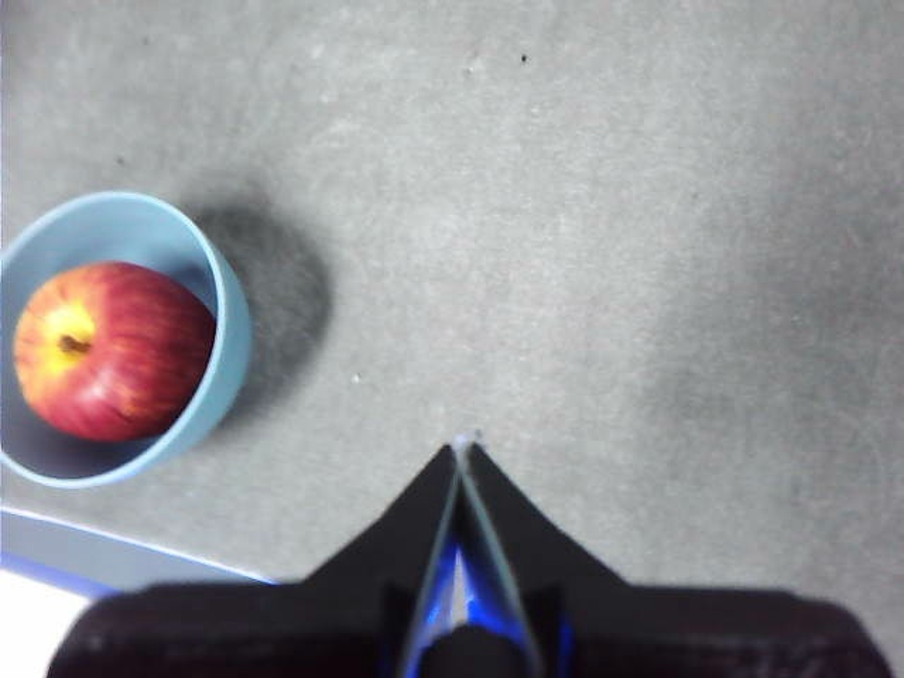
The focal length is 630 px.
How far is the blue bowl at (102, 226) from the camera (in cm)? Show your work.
Actual span: about 12.0 cm
Edge pixels: (125, 192), (125, 478)
Span in the image = 478 - 192 = 286 px
Depth = focal length * actual span / span in the image = 630 * 12.0 / 286 = 26.4 cm
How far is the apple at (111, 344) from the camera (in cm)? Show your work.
Actual span: about 7.0 cm
Edge pixels: (81, 437), (138, 265)
Span in the image = sqrt((138 - 81)^2 + (437 - 265)^2) = 181 px
Depth = focal length * actual span / span in the image = 630 * 7.0 / 181 = 24.4 cm
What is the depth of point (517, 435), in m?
0.264
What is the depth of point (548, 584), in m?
0.079
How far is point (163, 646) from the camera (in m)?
0.052
